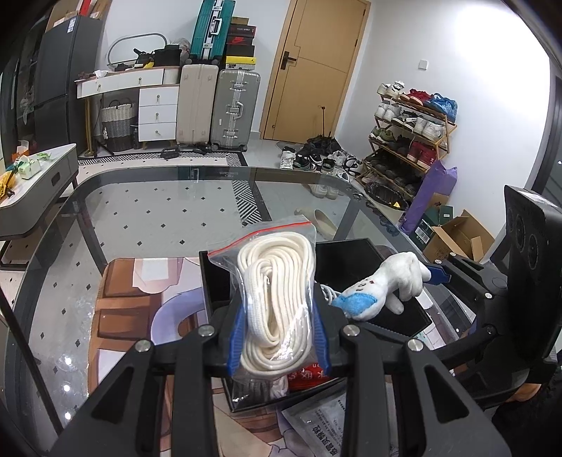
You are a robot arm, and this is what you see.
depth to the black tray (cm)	22.8
